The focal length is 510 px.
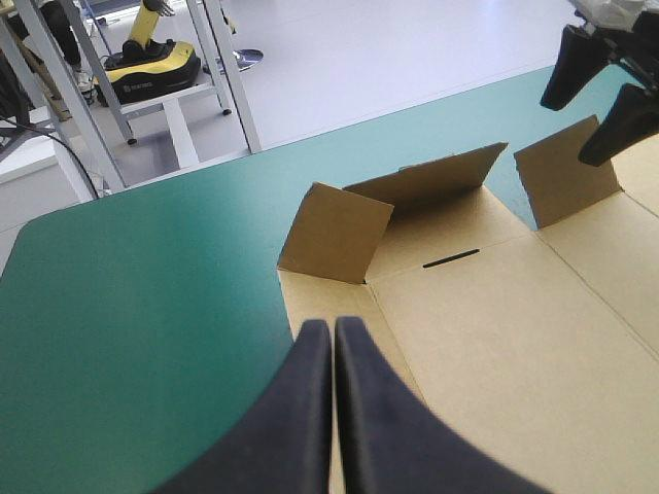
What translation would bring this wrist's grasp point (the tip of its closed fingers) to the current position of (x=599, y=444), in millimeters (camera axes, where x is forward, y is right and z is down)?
(222, 181, 117)

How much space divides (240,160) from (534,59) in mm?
2264

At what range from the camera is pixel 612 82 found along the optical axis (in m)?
0.75

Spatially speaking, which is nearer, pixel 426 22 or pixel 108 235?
pixel 108 235

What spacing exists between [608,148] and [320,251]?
24.5 cm

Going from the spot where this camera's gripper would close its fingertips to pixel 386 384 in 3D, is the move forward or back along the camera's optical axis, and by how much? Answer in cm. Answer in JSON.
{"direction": "back", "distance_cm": 3.4}

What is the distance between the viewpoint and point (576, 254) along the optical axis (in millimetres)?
481

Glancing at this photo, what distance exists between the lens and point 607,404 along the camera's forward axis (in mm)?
363

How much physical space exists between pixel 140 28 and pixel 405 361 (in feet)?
10.07

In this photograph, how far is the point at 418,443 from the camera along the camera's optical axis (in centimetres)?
6.9

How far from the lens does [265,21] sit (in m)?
3.91

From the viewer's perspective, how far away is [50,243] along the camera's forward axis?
69.0 cm

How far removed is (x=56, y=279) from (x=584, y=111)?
71.6cm

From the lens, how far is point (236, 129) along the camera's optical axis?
2.51 metres

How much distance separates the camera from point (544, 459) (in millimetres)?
342

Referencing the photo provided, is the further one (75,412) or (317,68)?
(317,68)

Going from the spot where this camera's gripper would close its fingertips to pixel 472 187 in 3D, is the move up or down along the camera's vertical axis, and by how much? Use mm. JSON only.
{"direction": "up", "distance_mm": 70}

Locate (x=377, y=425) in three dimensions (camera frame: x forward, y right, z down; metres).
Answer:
(0.074, 0.007, 0.029)

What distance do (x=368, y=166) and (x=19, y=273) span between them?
18.43 inches

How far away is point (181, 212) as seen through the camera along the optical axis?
692 millimetres

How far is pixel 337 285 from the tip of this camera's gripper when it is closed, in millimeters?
354

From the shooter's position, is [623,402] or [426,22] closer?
[623,402]

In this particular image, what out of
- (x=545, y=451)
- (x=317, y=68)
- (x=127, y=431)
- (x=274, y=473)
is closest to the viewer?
(x=274, y=473)

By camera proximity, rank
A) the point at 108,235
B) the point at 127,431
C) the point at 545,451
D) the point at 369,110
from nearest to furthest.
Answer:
the point at 545,451
the point at 127,431
the point at 108,235
the point at 369,110

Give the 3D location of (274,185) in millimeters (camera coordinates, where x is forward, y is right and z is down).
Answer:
(703, -71, -50)

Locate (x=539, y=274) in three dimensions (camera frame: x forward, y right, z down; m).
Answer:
(0.471, 0.196, 0.049)

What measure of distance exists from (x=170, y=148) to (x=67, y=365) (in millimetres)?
2131
